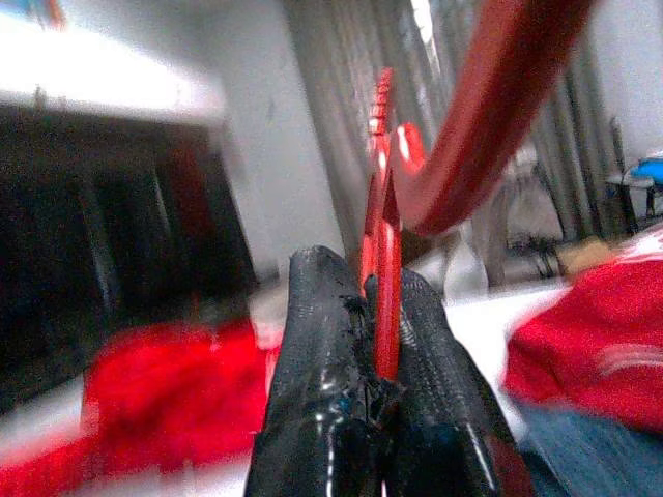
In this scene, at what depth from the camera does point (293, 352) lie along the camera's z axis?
0.208 feet

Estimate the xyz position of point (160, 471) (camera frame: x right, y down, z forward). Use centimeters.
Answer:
(-19.3, 25.7, 47.3)

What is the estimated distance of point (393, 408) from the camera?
0.061m

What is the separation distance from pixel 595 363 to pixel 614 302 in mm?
65

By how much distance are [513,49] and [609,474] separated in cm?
34.4

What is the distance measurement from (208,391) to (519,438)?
13.46 inches

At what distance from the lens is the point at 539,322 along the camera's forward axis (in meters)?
0.424

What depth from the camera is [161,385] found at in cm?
48.8

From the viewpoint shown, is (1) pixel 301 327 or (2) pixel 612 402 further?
(2) pixel 612 402

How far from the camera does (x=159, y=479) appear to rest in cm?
47.4

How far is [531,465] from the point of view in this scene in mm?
308

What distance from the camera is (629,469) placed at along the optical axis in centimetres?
28.3

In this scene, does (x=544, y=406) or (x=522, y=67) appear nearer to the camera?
(x=522, y=67)

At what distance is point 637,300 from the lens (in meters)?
0.356

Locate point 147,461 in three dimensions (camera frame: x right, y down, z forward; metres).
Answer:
(-0.208, 0.247, 0.475)

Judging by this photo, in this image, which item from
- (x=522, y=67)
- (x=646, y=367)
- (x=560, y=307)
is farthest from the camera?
(x=560, y=307)

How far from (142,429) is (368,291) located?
0.509 metres
